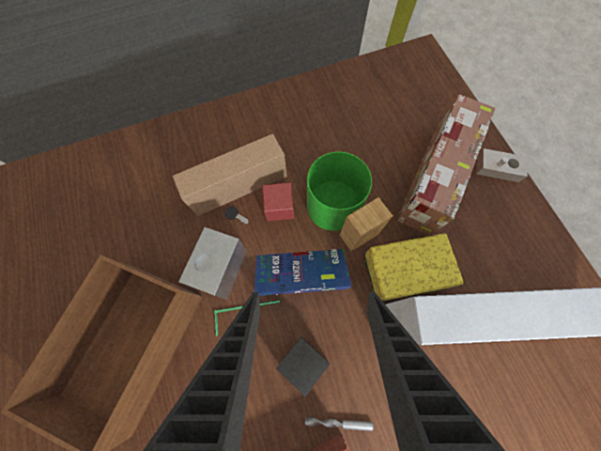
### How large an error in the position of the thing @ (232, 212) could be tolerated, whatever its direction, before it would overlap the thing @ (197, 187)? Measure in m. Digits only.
0.008

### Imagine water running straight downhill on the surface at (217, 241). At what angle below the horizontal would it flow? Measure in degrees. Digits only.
0

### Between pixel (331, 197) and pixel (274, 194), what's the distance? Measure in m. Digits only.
0.087

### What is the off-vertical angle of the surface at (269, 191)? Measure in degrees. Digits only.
90

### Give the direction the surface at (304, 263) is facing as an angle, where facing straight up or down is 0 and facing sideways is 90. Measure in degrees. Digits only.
29

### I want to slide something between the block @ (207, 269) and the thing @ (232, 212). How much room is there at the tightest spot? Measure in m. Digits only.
0.033

